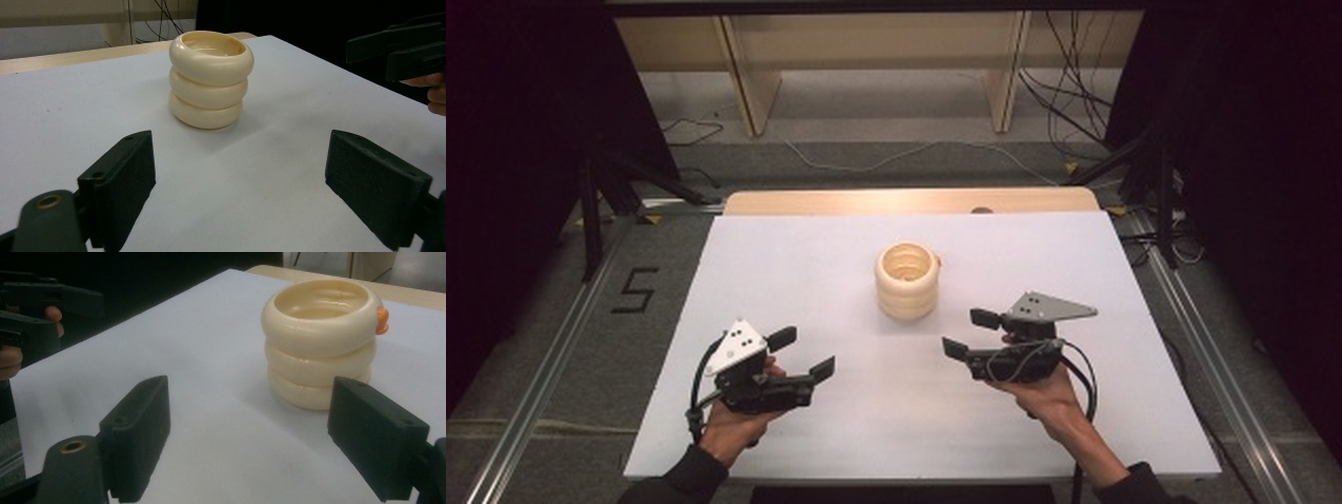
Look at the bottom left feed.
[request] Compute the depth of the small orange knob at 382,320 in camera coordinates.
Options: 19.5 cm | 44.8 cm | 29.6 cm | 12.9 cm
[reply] 19.5 cm
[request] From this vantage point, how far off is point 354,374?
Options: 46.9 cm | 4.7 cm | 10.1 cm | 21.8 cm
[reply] 21.8 cm
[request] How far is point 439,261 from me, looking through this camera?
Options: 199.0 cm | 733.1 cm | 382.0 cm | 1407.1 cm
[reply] 199.0 cm
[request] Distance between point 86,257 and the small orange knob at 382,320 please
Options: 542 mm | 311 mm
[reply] 542 mm
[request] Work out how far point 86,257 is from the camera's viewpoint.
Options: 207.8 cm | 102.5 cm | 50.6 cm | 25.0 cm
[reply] 50.6 cm
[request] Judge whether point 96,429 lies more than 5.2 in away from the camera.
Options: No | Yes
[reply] Yes
